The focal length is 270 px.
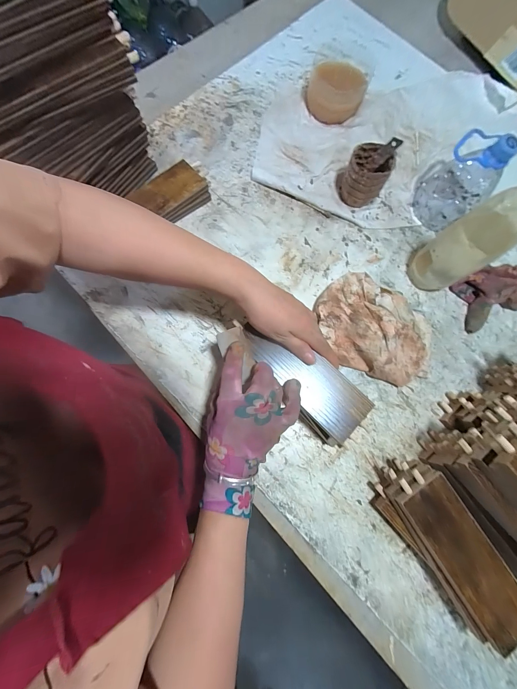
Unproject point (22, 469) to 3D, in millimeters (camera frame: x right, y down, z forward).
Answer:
(-140, 74, 159)

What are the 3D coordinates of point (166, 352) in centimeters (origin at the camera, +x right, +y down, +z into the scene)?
(-14.1, 1.2, 40.8)

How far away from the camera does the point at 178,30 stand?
1.064m

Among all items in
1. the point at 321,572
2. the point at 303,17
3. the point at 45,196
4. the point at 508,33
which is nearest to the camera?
the point at 45,196

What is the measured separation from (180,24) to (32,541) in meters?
1.674

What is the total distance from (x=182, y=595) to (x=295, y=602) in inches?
52.05

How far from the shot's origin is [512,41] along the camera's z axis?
0.499 meters

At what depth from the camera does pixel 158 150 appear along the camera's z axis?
1.599ft

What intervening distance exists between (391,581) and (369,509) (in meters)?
0.091

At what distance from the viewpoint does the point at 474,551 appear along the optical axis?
0.314 meters

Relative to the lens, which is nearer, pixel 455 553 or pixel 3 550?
pixel 3 550

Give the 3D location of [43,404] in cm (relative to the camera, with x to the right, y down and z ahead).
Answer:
(-14.2, 4.0, 17.7)

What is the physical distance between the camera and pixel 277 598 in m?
1.205

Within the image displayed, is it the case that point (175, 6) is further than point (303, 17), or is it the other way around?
point (175, 6)

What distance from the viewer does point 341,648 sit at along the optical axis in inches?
41.41

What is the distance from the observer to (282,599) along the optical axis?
3.924 feet

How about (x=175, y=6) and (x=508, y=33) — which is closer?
(x=508, y=33)

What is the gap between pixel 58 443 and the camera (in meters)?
0.177

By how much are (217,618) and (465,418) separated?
15.04 inches

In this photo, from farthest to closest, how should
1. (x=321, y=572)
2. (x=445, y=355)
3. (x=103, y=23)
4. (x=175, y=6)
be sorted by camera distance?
(x=175, y=6) > (x=445, y=355) > (x=321, y=572) > (x=103, y=23)

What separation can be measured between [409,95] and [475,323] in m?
0.470

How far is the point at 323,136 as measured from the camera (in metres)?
0.496

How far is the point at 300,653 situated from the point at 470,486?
135.1 centimetres
